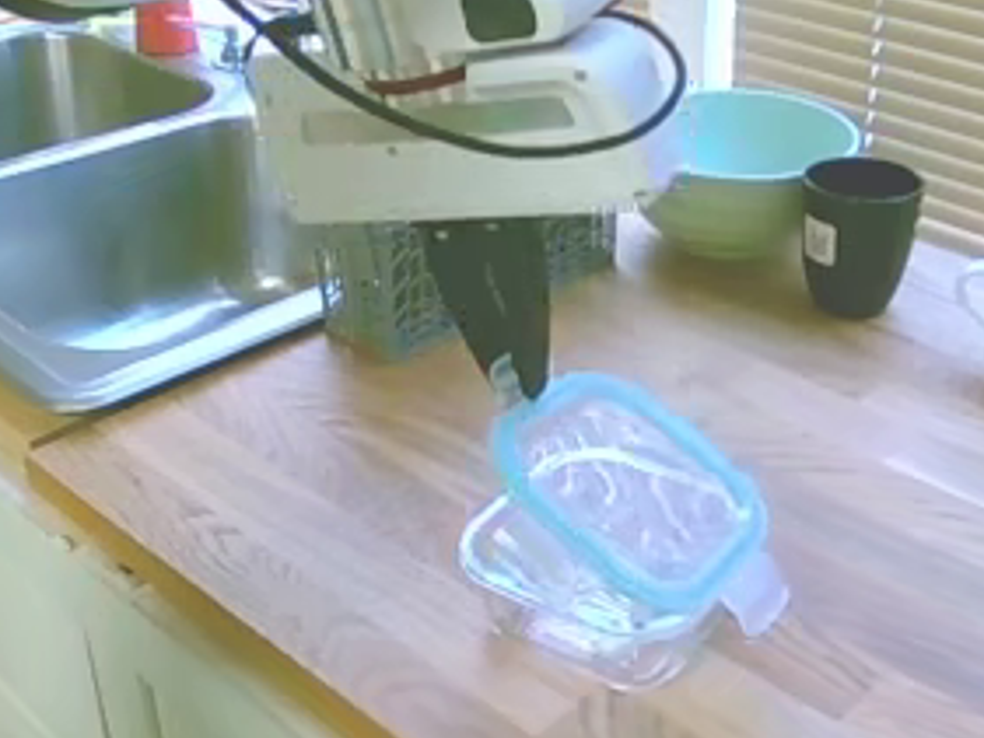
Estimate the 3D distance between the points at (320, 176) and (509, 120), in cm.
10.9
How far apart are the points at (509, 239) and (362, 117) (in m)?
0.085
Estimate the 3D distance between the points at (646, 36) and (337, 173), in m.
0.161
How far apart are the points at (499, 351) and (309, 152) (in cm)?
12.7
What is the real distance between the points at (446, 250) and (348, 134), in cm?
6.8
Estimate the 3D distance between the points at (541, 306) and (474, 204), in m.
0.066
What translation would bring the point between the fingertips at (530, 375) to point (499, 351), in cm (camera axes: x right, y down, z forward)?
-1.4, -1.2, -1.4
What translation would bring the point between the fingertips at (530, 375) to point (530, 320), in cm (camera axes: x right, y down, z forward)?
0.1, -2.6, -2.7
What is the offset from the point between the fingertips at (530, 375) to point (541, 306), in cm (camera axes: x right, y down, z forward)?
0.6, -3.3, -1.9
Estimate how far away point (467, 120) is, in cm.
59.3
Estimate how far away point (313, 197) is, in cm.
65.0
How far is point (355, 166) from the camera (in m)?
0.629
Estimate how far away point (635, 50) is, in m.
0.558
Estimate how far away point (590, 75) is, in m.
0.544
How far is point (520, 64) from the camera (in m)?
0.552
